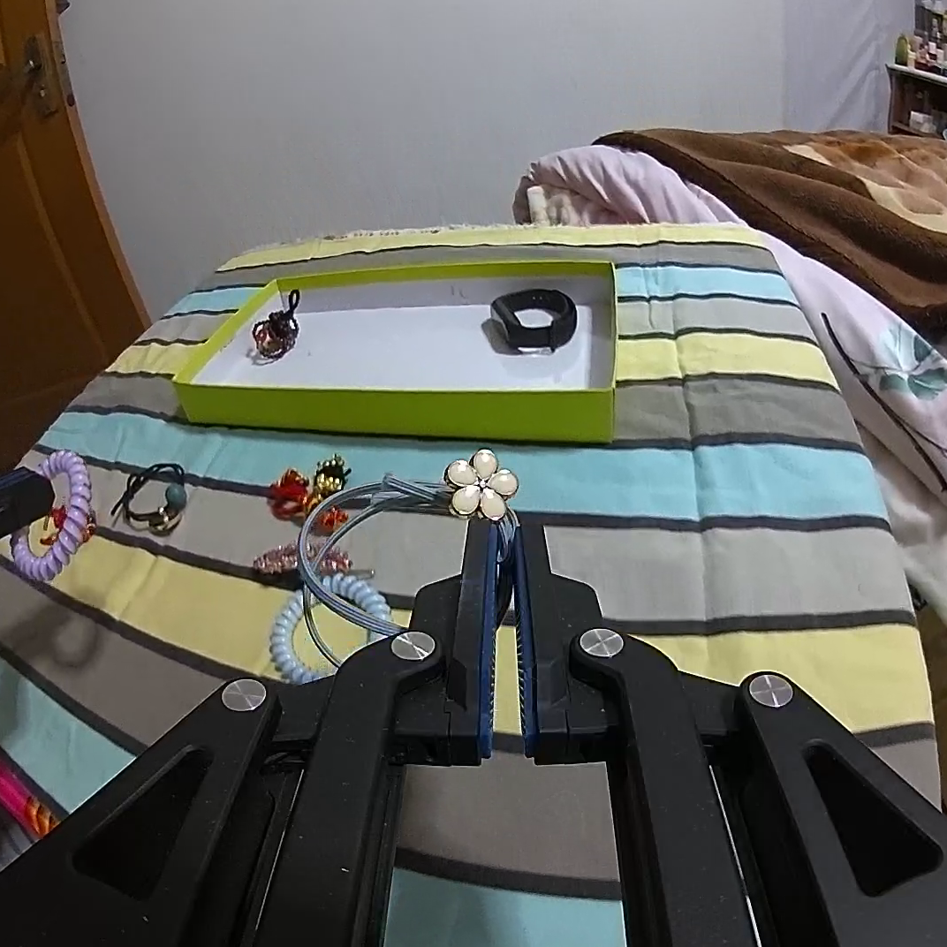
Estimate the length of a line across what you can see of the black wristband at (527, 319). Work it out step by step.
Physical size ≈ 5.1 cm
Edges: (496, 319), (576, 319)
Size in the image = 576 − 496 = 80 px
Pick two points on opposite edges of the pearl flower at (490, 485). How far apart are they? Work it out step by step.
Physical size ≈ 1.8 cm
Edges: (444, 478), (517, 489)
Size in the image = √((517 − 444)² + (489 − 478)²) = 74 px
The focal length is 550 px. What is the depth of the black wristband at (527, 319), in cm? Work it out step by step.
Distance = focal length × physical size / size in the image = 550 × 5.1 / 80 = 35.1 cm
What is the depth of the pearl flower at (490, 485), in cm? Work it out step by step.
Distance = focal length × physical size / size in the image = 550 × 1.8 / 74 = 13.4 cm
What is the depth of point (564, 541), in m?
0.231
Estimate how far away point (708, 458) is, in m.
0.254
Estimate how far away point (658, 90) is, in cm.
137.7
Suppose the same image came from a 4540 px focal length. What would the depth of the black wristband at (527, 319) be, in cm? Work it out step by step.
Distance = focal length × physical size / size in the image = 4540 × 5.1 / 80 = 289.4 cm
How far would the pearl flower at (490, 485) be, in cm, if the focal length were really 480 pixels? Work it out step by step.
Distance = focal length × physical size / size in the image = 480 × 1.8 / 74 = 11.7 cm
